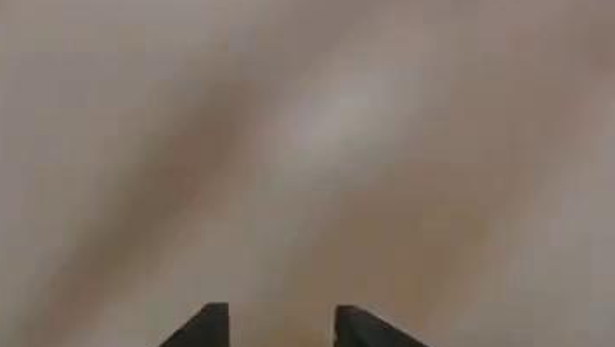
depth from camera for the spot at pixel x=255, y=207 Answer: approx. 0.140 meters
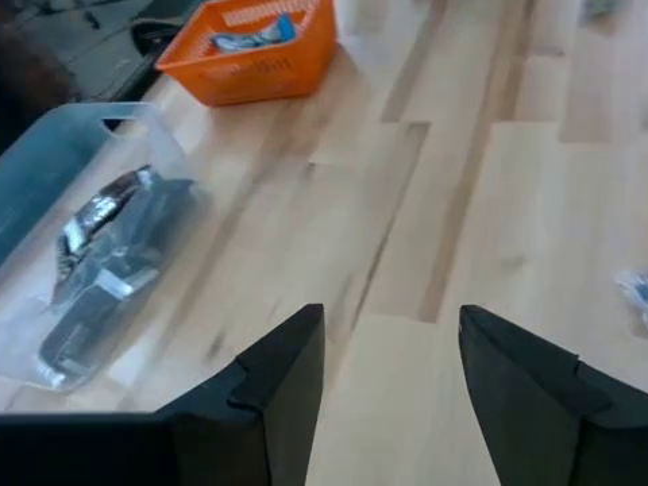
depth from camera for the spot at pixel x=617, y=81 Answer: approx. 0.273 meters
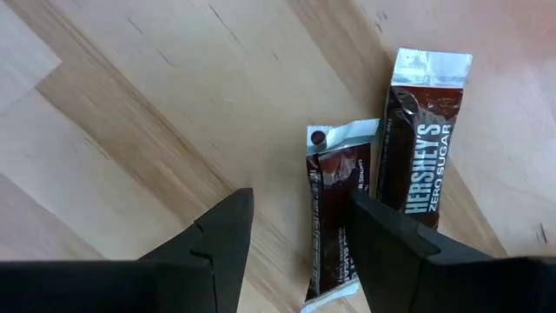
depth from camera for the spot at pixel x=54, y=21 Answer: approx. 0.084 meters
